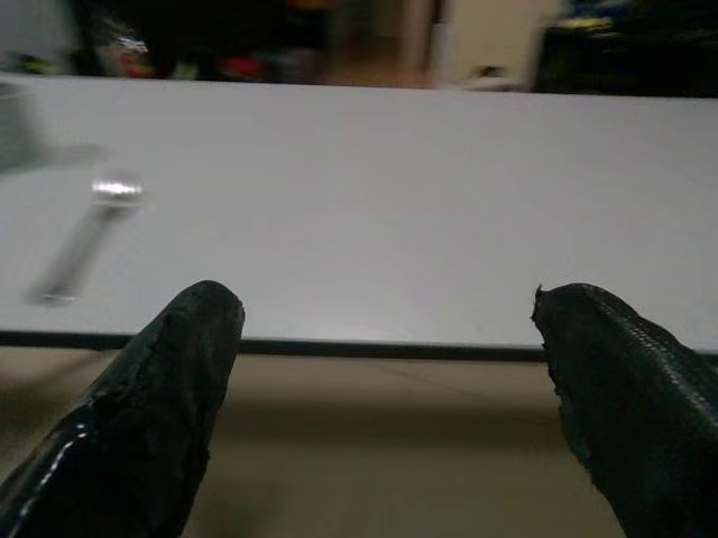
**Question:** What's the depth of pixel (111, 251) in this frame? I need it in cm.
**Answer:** ~32.4 centimetres

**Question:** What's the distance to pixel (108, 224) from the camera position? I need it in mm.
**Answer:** ~352 millimetres

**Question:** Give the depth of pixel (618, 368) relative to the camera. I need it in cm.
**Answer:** ~7.3 centimetres

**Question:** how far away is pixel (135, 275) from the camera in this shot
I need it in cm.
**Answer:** ~30.3 centimetres

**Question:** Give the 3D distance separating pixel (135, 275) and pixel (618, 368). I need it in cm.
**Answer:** ~29.9 centimetres

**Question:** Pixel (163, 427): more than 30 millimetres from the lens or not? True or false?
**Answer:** True

